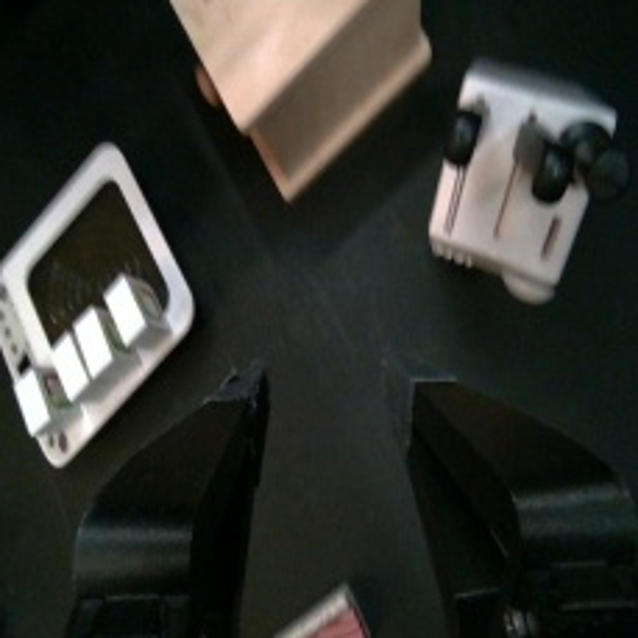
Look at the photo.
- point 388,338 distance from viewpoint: 36.6 cm
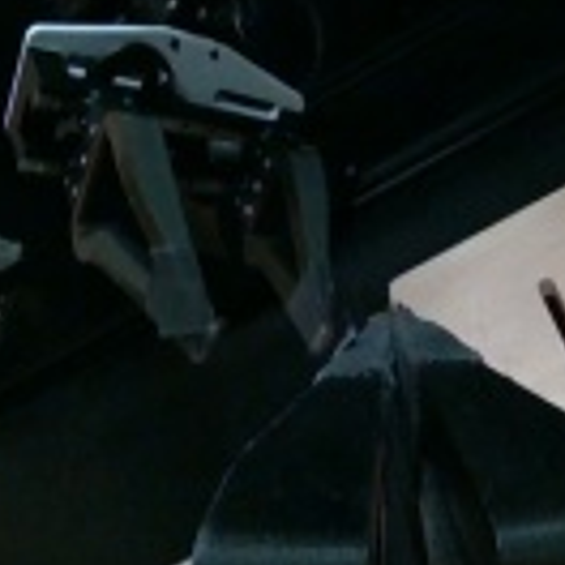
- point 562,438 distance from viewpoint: 8.4 cm
